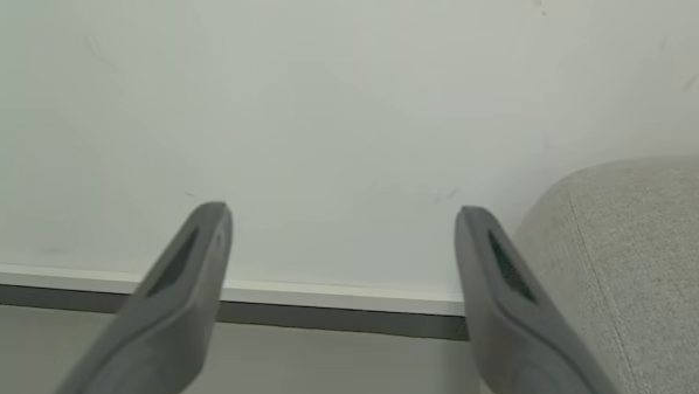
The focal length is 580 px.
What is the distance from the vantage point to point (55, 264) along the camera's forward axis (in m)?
0.754

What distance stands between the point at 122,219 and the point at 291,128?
25.8 cm

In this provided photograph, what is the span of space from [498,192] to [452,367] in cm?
23.1

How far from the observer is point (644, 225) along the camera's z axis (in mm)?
354

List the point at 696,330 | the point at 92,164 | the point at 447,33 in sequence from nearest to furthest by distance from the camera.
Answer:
the point at 696,330 < the point at 447,33 < the point at 92,164

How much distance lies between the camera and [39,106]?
0.627m

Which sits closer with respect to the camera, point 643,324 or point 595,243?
point 643,324

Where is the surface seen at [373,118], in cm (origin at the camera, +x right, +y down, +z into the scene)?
(2.3, -8.1, 58.5)

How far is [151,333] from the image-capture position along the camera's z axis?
0.258 ft

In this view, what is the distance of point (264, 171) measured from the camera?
2.084ft

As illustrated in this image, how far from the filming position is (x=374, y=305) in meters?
0.708

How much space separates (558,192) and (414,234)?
0.237 m

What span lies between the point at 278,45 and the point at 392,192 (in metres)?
0.200

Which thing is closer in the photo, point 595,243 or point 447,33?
point 595,243

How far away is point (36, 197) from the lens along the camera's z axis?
69.6 centimetres

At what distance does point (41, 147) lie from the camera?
2.152 feet

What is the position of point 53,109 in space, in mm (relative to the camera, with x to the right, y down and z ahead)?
(-331, -98, 626)

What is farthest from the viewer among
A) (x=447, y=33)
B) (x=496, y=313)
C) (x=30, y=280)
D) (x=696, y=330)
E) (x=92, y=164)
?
(x=30, y=280)

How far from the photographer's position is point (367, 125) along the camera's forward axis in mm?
589

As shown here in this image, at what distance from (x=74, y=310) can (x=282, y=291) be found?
30.6 centimetres

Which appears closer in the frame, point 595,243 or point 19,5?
point 595,243

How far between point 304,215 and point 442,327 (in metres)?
0.229

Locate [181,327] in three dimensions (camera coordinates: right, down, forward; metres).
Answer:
(-0.024, 0.019, 0.082)
